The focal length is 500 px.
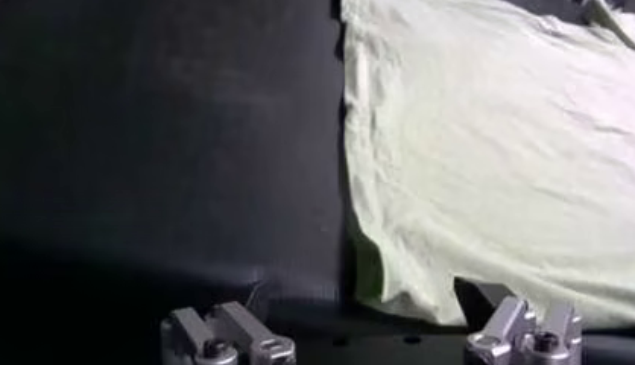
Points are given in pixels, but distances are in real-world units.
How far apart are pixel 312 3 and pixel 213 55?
0.480 ft

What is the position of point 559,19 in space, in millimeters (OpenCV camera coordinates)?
(310, -209, 615)

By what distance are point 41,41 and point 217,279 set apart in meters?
0.207

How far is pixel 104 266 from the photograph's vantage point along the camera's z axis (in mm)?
223

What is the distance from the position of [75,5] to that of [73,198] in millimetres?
192

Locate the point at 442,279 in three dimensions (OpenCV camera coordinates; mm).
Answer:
(66, 50, 259)

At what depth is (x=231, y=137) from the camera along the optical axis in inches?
11.79

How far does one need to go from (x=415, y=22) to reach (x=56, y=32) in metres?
0.310

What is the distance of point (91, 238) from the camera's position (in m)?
0.228

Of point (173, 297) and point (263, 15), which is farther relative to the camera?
point (263, 15)

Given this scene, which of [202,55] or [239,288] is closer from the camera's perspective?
[239,288]

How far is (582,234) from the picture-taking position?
309mm

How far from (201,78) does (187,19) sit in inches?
3.22

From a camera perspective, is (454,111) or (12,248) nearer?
(12,248)

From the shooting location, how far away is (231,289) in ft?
0.745

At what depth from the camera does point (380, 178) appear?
0.304 meters

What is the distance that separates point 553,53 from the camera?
0.520 meters

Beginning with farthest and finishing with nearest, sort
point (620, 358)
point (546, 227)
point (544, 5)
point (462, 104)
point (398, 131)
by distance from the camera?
point (544, 5), point (462, 104), point (398, 131), point (546, 227), point (620, 358)

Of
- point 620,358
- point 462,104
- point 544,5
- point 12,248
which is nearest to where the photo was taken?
point 12,248

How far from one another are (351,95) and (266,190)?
12.2 centimetres

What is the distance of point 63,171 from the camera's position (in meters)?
0.250

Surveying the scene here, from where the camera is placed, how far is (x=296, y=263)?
0.243 metres

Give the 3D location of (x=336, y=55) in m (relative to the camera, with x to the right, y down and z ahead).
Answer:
(0.016, -0.103, 0.406)
